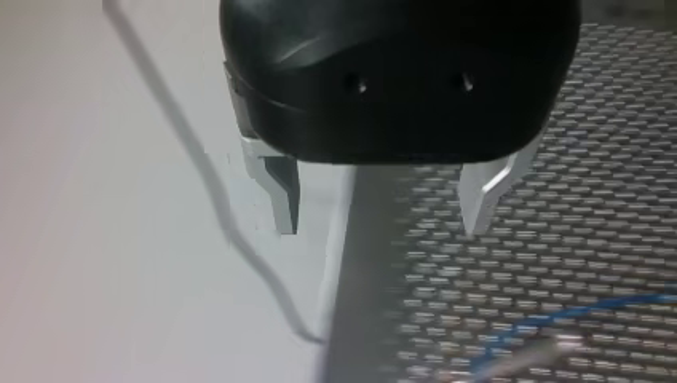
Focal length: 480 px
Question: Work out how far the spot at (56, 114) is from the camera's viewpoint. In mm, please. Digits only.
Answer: 441

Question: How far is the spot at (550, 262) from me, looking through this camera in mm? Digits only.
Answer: 399

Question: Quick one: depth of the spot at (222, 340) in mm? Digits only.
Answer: 360

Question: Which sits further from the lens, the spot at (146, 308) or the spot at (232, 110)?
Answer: spot at (232, 110)

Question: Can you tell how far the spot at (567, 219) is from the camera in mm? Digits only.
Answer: 416

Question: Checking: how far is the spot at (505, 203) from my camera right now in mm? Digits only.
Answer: 419

